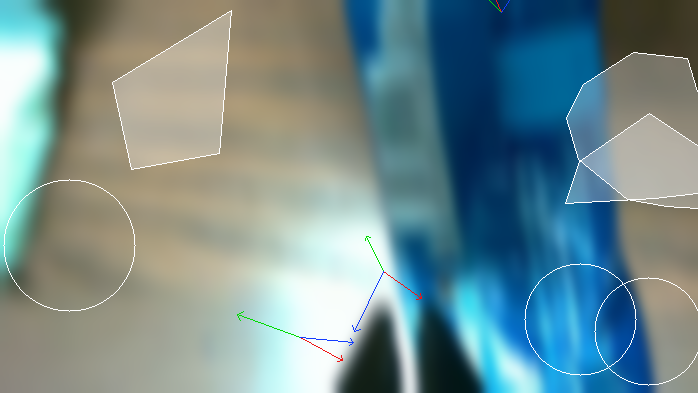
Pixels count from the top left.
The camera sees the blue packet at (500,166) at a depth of 10.0 centimetres.
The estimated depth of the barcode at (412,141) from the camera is 10.3 centimetres.
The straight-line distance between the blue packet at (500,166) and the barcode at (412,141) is 1.9 centimetres.
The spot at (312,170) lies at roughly 14.0 centimetres from the camera.
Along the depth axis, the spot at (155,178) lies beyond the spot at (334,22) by 2.2 centimetres.
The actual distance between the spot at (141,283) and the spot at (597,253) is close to 12.8 centimetres.
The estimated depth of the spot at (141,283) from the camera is 16.0 centimetres.
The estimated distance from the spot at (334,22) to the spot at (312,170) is 4.0 centimetres.
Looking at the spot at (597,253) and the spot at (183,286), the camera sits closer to the spot at (597,253).
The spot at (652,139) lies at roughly 11.8 centimetres from the camera.
